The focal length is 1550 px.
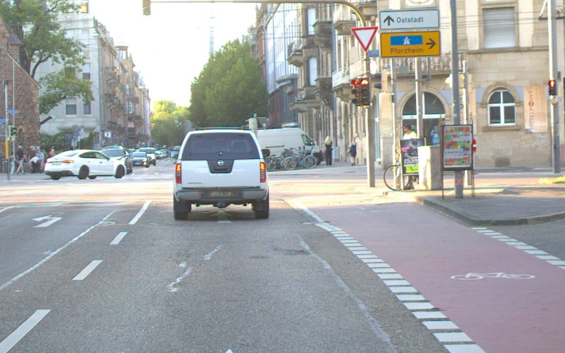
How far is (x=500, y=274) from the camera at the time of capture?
16.4 m

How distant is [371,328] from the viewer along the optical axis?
11.9 m

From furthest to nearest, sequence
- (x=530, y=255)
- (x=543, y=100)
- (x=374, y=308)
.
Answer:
1. (x=543, y=100)
2. (x=530, y=255)
3. (x=374, y=308)

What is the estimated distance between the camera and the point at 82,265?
18290mm

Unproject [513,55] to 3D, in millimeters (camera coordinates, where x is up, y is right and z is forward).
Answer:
(5770, 11101, 74009)

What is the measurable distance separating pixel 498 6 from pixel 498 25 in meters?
0.93

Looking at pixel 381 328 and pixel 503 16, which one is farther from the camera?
pixel 503 16

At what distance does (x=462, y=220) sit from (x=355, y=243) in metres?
4.93

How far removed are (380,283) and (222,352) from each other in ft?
15.8

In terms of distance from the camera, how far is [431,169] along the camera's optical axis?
4040cm

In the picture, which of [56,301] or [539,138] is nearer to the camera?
[56,301]

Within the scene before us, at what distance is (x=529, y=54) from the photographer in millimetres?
73659

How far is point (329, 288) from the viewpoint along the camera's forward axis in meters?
15.0

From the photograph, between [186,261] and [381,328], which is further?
[186,261]

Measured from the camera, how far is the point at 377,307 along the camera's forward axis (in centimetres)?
1348

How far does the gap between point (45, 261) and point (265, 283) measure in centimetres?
432

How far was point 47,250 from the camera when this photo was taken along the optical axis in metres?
20.9

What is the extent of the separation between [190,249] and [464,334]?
947 centimetres

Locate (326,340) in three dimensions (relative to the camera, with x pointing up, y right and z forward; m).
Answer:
(-1.19, 0.32, 11.36)

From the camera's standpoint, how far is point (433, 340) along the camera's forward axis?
37.1 feet

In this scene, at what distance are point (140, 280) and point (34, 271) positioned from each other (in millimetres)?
1772

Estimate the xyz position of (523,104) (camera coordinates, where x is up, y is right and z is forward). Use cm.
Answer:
(366, 1240, 7925)

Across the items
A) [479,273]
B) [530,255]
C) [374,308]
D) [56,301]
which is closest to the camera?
[374,308]
